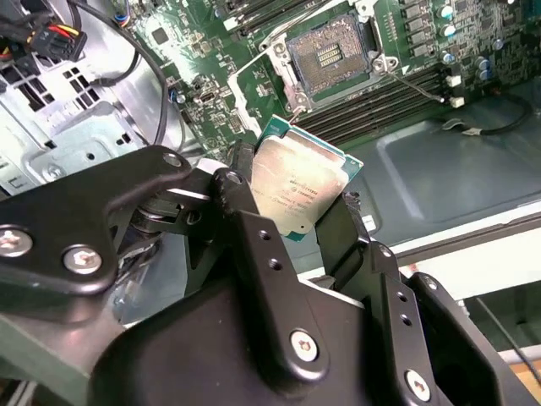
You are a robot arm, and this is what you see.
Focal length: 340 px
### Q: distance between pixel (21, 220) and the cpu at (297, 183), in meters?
Roughly 0.103 m.

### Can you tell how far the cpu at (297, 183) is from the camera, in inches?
About 5.8 in from the camera.

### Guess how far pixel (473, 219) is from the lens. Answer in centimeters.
The depth is 20.5 cm.

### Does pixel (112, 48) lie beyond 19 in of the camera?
no

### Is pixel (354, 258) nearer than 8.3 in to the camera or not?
yes

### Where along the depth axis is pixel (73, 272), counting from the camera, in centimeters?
I'd estimate 5.9 cm.

